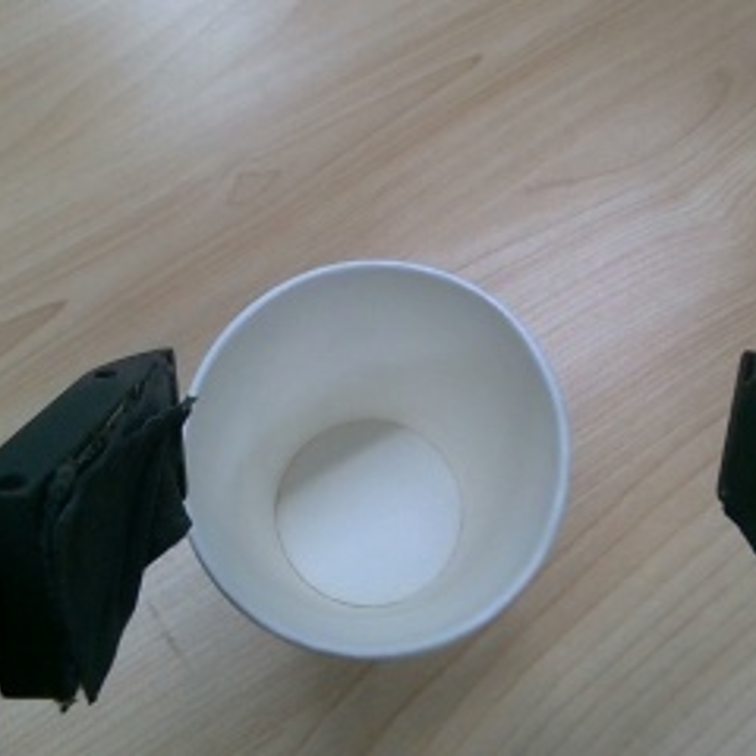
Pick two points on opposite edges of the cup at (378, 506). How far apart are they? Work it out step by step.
Actual span ≈ 7.2 cm
Endpoints: (378, 263), (378, 656)
Span in the image = 656 - 263 = 393 px
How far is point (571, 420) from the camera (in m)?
0.210
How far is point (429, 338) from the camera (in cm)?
15.4
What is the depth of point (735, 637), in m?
0.188
